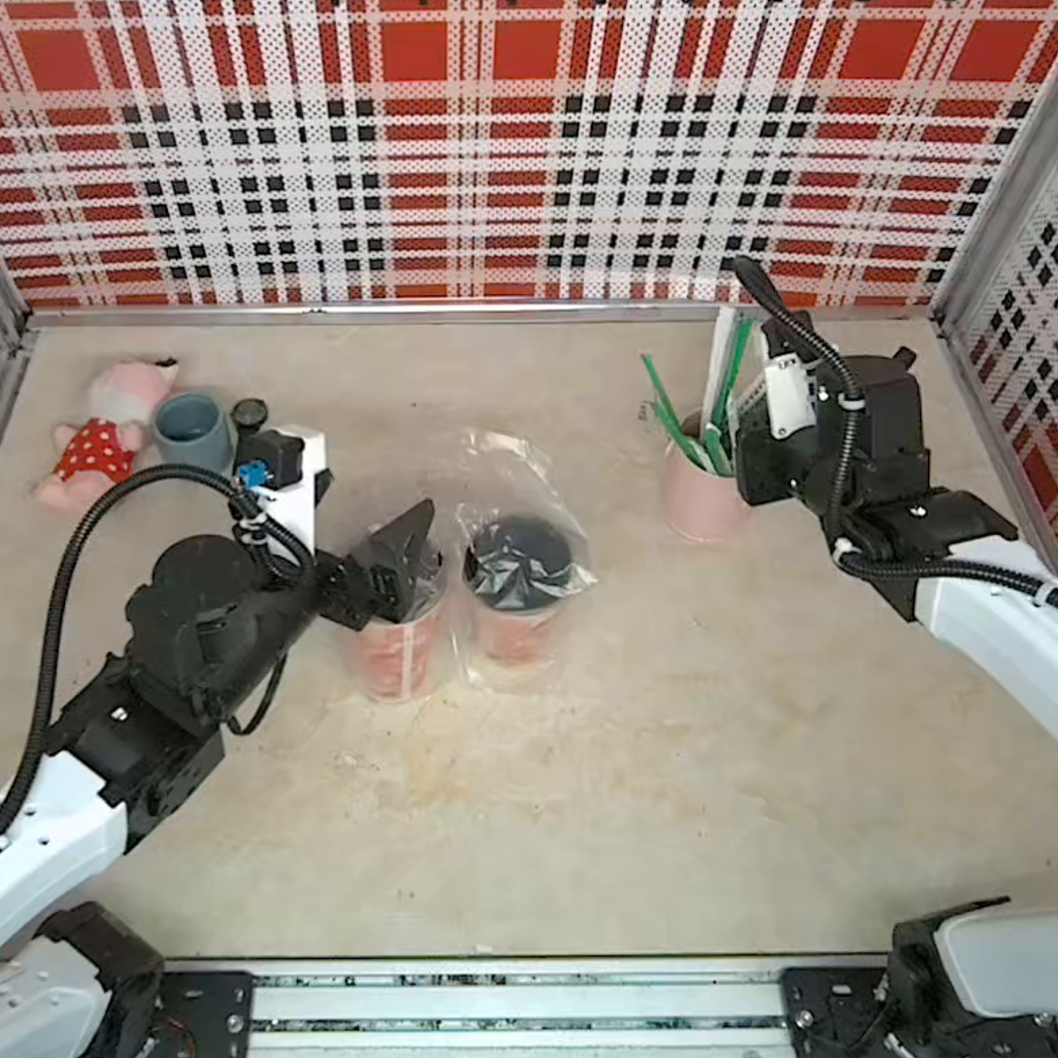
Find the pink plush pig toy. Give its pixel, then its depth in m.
(94, 457), 1.020 m
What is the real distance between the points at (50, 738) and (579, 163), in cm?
82.8
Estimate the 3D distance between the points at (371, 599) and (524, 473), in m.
0.175
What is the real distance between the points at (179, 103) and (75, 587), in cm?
61.0
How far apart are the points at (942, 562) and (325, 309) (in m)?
0.859
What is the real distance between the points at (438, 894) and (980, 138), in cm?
95.2
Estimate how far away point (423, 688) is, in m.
0.909
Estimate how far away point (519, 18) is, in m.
0.983
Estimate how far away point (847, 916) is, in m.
0.814
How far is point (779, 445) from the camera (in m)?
0.768
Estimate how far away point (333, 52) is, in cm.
101.2
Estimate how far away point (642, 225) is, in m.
1.209
